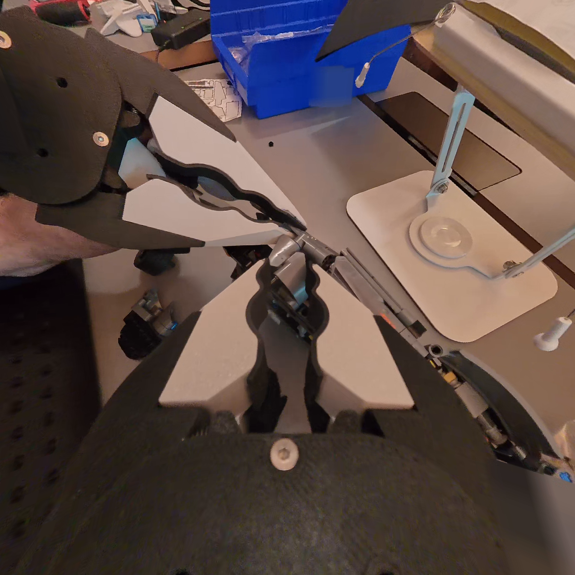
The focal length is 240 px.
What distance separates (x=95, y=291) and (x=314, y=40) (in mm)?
447

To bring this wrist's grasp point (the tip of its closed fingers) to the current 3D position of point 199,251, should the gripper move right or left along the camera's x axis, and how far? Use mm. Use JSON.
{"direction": "left", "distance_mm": 110}

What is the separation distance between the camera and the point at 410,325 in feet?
0.427

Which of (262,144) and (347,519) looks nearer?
(347,519)

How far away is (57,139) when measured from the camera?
0.342 feet

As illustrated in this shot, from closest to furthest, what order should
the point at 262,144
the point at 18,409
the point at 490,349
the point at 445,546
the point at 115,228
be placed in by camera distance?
1. the point at 445,546
2. the point at 115,228
3. the point at 18,409
4. the point at 490,349
5. the point at 262,144

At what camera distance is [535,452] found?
116mm

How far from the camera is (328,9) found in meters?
0.482

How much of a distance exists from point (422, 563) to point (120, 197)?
0.516ft

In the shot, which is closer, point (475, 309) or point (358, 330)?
point (358, 330)

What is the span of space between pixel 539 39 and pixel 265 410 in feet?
1.023

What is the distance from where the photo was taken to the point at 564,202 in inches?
13.28

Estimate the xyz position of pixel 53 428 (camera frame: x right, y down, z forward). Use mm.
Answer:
(-189, 114, 195)

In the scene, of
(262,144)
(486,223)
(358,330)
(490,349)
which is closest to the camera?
(358,330)

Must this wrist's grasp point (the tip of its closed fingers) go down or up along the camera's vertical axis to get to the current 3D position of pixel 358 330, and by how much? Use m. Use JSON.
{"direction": "down", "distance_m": 0.030}

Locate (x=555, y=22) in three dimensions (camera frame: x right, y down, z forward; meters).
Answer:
(0.145, -0.144, 0.131)

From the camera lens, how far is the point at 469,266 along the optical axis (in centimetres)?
28.2

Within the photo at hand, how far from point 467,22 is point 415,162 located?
219 mm

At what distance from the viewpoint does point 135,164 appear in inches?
5.22

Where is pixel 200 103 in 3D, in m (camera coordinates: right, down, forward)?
(-0.045, -0.096, 0.125)

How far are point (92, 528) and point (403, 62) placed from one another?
76.1 cm

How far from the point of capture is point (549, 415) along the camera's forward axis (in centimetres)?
21.9

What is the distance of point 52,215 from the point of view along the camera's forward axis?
111 mm

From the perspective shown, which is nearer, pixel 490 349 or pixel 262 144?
pixel 490 349

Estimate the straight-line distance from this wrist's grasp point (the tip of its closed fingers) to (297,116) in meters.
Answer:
0.398

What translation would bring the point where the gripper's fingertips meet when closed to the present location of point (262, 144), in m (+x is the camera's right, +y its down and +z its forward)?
(-0.041, -0.216, 0.238)

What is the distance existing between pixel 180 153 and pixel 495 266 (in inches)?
13.46
